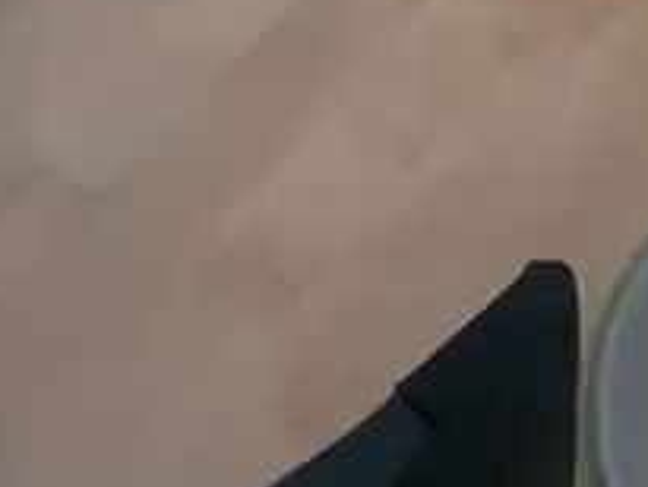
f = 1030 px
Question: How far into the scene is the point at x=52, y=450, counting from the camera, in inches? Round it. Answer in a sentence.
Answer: It's roughly 15 inches from the lens.

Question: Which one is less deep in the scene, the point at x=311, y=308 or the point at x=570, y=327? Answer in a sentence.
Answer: The point at x=570, y=327 is in front.

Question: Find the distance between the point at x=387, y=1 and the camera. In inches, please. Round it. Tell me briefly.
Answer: Estimated at 18 inches.

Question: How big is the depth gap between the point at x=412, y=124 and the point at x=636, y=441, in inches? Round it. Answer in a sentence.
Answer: That's about 4 inches.

